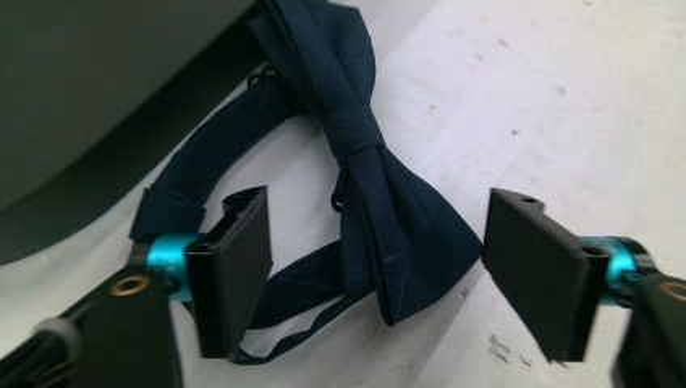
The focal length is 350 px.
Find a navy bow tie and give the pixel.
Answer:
[364, 168]

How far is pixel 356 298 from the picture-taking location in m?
0.115

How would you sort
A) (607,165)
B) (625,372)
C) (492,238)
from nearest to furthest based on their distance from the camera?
1. (625,372)
2. (492,238)
3. (607,165)

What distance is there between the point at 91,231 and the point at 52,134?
4.1cm

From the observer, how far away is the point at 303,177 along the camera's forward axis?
0.429 feet

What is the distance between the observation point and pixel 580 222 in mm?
133

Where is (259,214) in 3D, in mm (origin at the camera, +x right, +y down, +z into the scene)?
(-21, 5, 88)

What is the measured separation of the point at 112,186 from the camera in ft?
0.378

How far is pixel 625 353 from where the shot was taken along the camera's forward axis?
0.066 metres

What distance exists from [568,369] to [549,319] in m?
0.065

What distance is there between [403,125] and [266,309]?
0.283 feet

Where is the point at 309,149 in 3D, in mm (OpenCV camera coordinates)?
(-12, -17, 134)

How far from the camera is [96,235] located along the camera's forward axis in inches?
4.75

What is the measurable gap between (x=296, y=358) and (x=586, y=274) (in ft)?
0.282

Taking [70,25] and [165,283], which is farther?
[70,25]

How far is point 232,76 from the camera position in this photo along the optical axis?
127mm

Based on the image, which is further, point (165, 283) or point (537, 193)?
point (537, 193)

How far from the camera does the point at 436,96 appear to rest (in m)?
0.146
